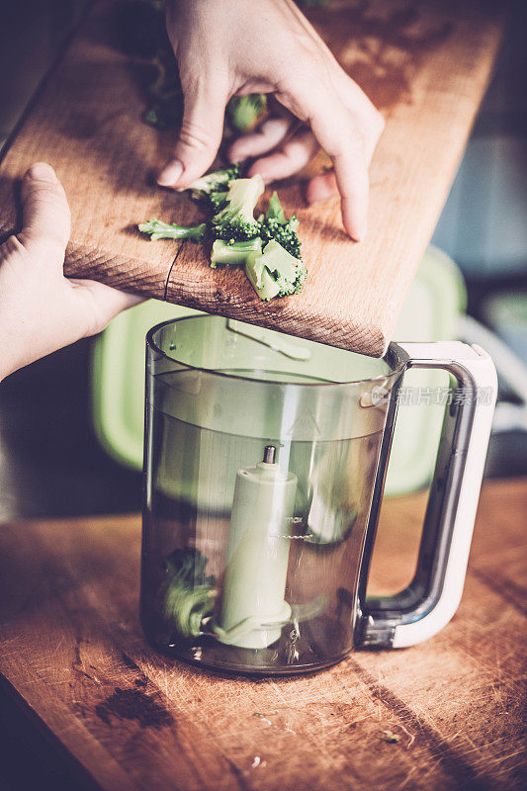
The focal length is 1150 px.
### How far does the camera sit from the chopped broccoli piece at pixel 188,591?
54.9 centimeters.

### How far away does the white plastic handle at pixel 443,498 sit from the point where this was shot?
Roughly 56.2 centimeters from the viewpoint.

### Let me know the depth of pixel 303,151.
It's about 61.0 centimeters away.

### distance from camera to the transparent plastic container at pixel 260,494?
It's roughly 52.4 centimeters from the lens.

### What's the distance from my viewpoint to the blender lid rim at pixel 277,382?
It's about 50.2 centimeters away.

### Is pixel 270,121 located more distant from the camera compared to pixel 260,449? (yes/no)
Yes

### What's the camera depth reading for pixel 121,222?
It's 56.0 centimeters away.

